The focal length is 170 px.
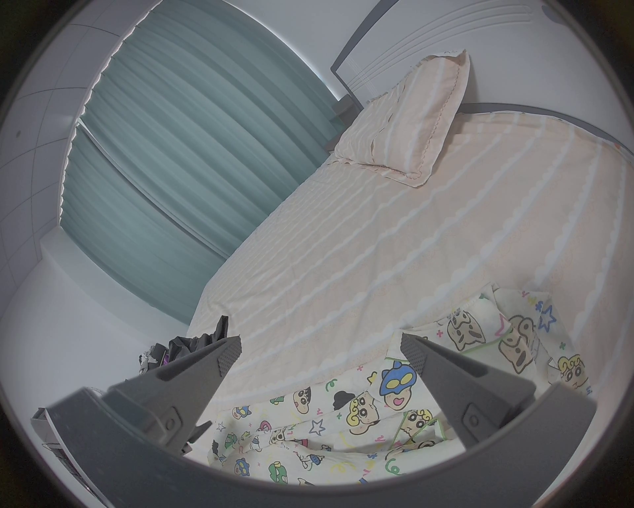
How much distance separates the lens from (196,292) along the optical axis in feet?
5.836

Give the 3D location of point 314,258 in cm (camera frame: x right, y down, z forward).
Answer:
(-0.6, 0.9, 44.5)

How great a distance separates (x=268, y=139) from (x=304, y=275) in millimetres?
1281

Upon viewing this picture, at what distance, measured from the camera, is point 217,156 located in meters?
1.162

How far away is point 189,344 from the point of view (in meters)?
0.535

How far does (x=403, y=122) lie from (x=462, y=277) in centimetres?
39.9

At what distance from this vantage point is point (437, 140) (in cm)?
31.2

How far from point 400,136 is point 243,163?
4.211 ft

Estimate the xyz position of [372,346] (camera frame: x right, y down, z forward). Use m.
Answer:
(0.077, 0.125, 0.210)

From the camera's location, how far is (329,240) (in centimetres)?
44.2

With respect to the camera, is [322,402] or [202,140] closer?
[322,402]

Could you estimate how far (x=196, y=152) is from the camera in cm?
110.1

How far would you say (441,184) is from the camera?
0.284 metres

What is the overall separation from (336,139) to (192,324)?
178.4 cm

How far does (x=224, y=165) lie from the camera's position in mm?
1209

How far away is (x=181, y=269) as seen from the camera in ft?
5.235

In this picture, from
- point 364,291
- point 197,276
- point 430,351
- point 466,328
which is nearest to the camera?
point 430,351

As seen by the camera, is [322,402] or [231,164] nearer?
[322,402]

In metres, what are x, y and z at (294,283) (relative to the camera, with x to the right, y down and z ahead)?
(-0.057, 0.074, 0.437)

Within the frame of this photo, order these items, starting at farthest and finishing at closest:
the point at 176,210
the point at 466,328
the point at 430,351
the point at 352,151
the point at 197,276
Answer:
1. the point at 197,276
2. the point at 176,210
3. the point at 352,151
4. the point at 466,328
5. the point at 430,351

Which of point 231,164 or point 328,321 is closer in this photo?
point 328,321

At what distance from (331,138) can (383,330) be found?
1.521 meters

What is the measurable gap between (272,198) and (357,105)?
3.234 ft
